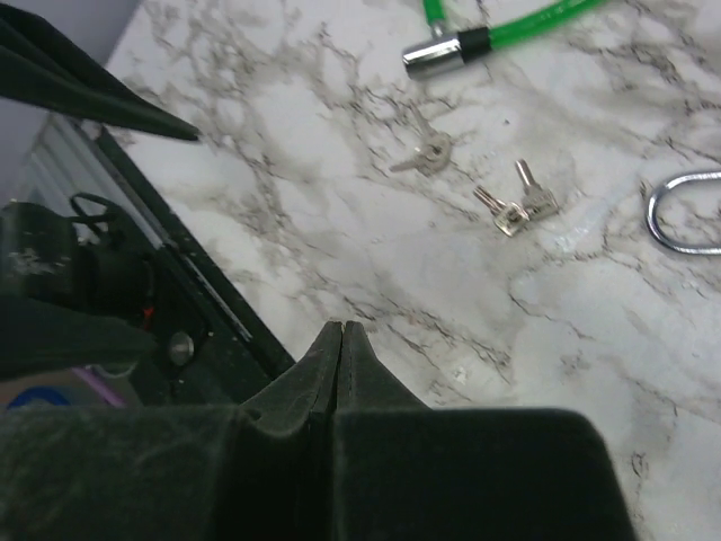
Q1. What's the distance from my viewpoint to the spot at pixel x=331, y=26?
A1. 0.365 metres

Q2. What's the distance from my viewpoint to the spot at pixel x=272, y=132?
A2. 0.383 metres

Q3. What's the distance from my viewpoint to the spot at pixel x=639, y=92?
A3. 0.258 metres

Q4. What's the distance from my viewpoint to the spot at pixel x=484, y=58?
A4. 0.303 metres

